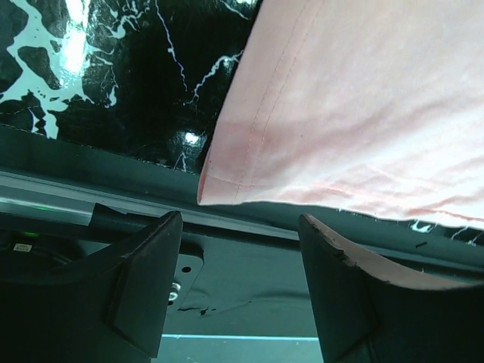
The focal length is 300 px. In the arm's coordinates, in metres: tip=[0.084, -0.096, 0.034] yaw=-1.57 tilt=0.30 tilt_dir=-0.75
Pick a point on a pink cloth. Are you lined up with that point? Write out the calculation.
Pink cloth: at (353, 109)
Spot straight below the gripper: (233, 200)
Offset right in the image ≈ 0.067 m
Offset up in the image ≈ 0.044 m
Image right, in the arm's axes = (cos(yaw), sin(yaw)) = (cos(-1.57), sin(-1.57)) = (0.001, -1.000)
Image up, in the arm's axes = (-sin(yaw), cos(yaw)) = (1.000, 0.001)
Move = offset right × image right + offset up × image up = 0.067 × (0.001, -1.000) + 0.044 × (1.000, 0.001) = (0.044, -0.067) m
Target = tip + move = (0.084, -0.096) + (0.044, -0.067) = (0.128, -0.163) m
Length of the move = √(0.044² + (-0.067)²) = 0.080 m
Lined up (within 0.02 m)? 0.080 ≥ 0.02, so no
